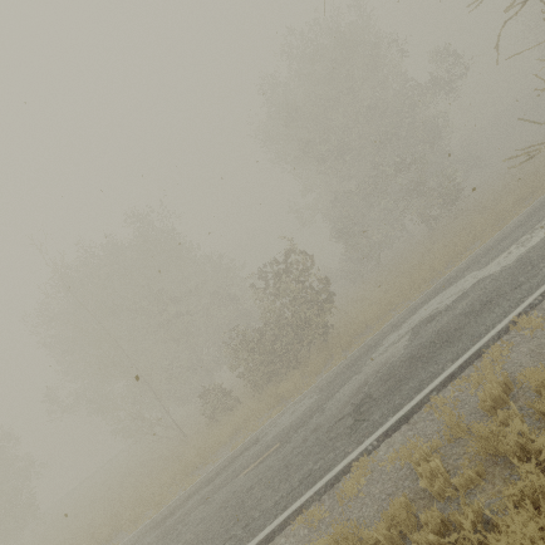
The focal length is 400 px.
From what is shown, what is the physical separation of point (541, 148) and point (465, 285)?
9816mm

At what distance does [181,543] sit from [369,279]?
87.8 feet

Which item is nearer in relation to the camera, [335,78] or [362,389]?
[362,389]

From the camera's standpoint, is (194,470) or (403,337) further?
(194,470)

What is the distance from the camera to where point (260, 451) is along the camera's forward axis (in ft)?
40.0

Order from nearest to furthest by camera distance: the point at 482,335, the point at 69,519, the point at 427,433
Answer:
the point at 427,433, the point at 482,335, the point at 69,519

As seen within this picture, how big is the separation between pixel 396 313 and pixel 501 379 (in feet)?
33.9

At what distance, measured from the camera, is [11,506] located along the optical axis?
26496 mm

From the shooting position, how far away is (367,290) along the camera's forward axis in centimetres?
2766

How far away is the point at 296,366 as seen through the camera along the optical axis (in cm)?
2015

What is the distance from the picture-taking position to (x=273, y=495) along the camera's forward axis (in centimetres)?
897

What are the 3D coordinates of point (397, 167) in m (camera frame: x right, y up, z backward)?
(8.26, 6.91, -26.93)

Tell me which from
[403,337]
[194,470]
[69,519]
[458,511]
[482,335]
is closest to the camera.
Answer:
[458,511]

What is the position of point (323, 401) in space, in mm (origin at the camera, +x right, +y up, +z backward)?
(1587, -4016, -12437)

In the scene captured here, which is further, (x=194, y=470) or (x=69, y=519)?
(x=69, y=519)

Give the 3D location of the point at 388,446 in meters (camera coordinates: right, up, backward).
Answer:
(2.31, -3.46, -7.94)

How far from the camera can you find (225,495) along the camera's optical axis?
1081 centimetres

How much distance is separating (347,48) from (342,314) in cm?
1809

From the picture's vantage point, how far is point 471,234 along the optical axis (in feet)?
70.4

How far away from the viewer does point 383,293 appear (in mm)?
22736

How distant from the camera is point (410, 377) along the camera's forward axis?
975cm

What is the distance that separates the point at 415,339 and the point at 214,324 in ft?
68.9
